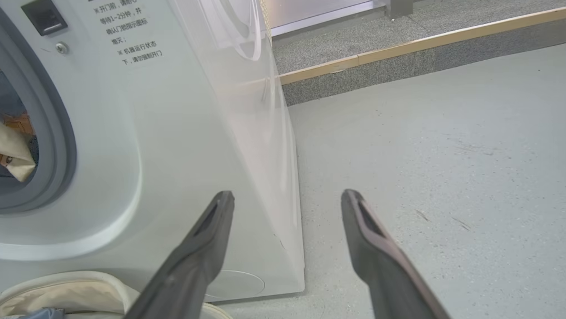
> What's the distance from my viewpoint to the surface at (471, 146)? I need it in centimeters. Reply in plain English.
Along the camera's viewing axis, the surface at (471, 146) is 63.9 cm out.
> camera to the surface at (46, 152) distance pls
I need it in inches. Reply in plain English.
Looking through the camera, the surface at (46, 152) is about 10.1 in away.
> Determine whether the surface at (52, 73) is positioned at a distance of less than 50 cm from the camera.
Yes
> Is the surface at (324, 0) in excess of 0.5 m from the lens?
Yes
